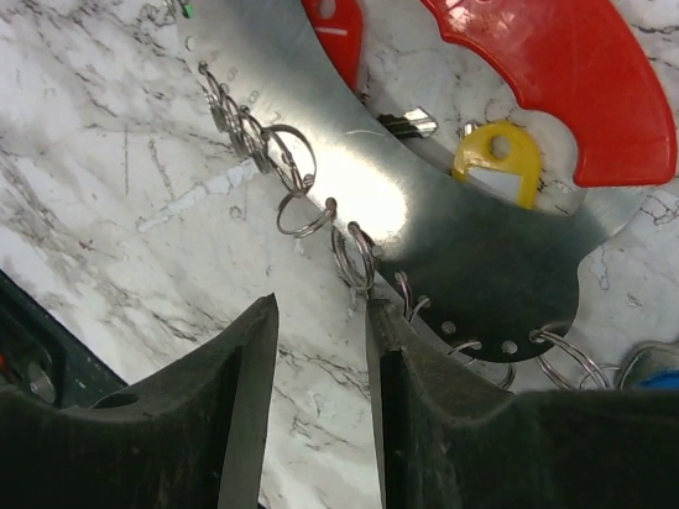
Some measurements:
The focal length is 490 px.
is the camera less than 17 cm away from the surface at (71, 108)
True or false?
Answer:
False
